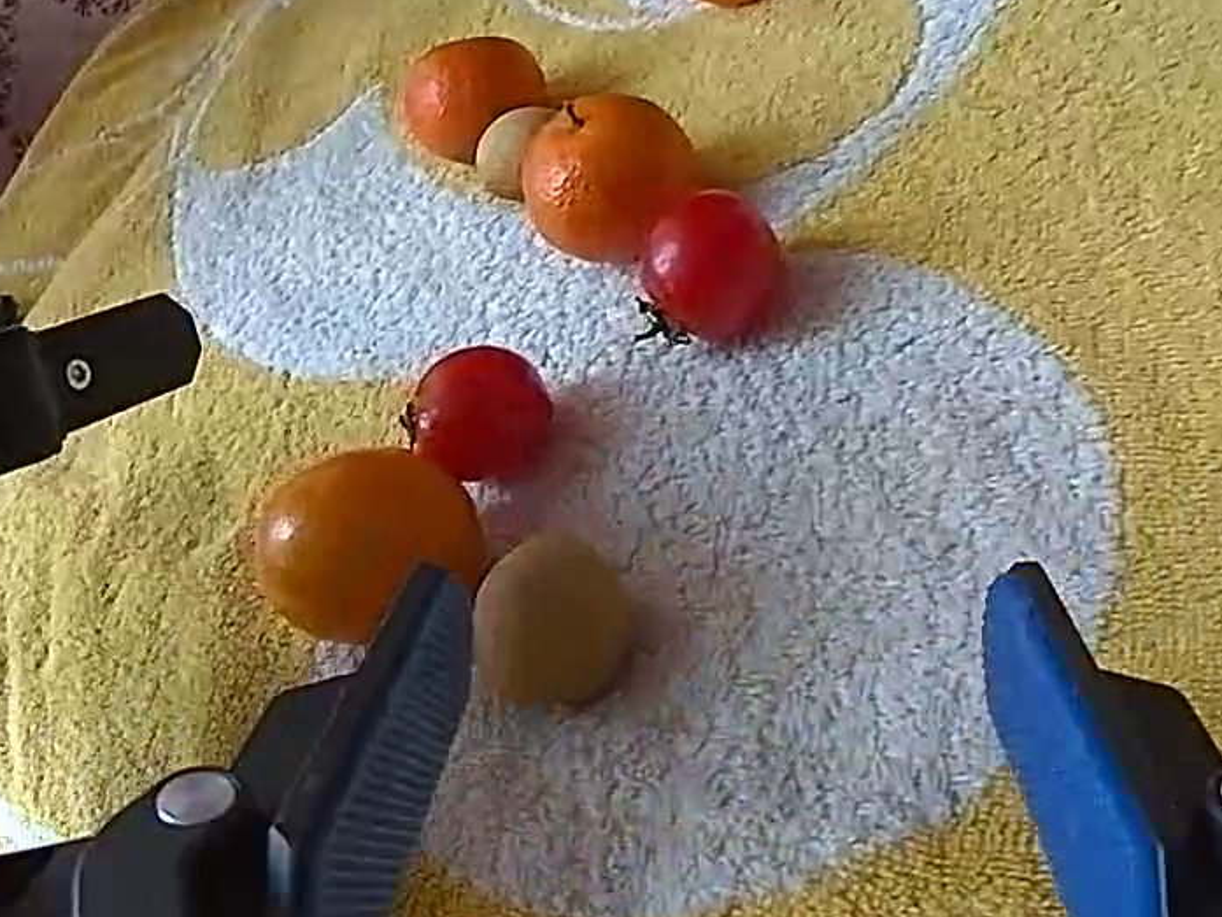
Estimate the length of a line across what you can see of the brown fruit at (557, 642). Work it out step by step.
Physical size ~ 3.0 cm
Opposite edges: (557, 530), (557, 709)
Apparent size = 709 - 530 = 179 px
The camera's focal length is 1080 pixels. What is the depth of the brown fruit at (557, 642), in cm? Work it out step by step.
Distance from the camera = focal length * physical size / apparent size = 1080 * 3.0 / 179 = 18.1 cm
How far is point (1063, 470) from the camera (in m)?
0.176
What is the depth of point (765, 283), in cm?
21.5
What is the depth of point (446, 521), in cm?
19.2
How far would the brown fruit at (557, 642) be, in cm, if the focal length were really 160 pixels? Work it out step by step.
Distance from the camera = focal length * physical size / apparent size = 160 * 3.0 / 179 = 2.7 cm
